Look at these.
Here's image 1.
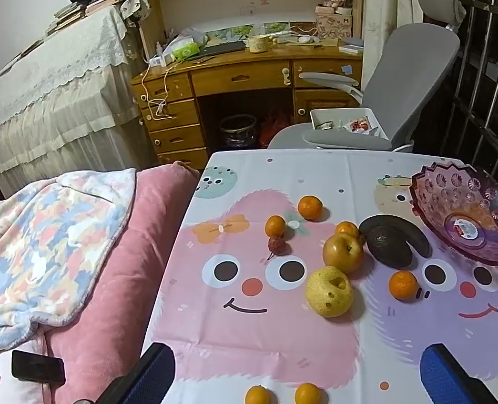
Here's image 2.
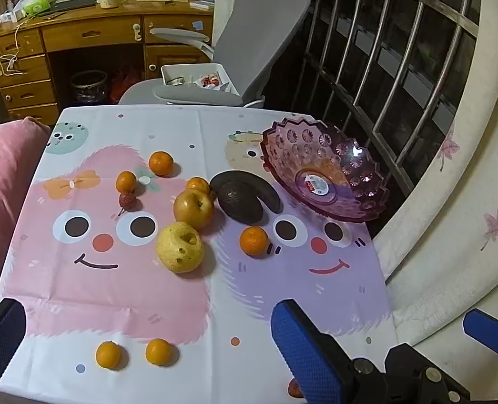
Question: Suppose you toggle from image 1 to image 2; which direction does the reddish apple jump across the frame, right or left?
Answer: Left.

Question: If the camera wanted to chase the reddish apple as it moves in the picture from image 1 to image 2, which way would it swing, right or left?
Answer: Left.

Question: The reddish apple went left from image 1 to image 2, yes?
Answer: Yes.

